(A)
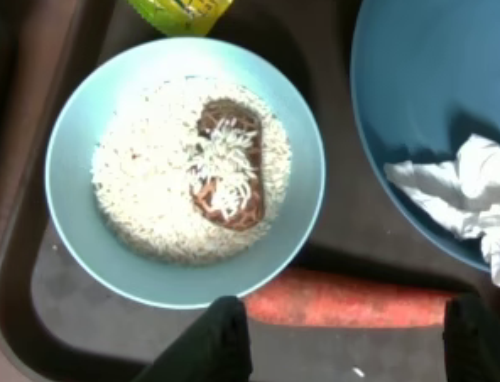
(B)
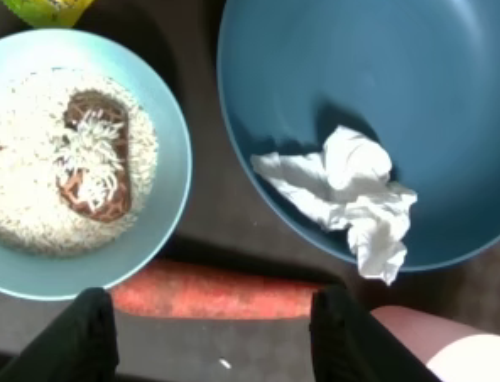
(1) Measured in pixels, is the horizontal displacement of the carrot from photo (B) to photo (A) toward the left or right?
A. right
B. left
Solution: A. right
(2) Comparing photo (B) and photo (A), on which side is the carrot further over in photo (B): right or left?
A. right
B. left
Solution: B. left
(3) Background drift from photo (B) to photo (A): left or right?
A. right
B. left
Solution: A. right
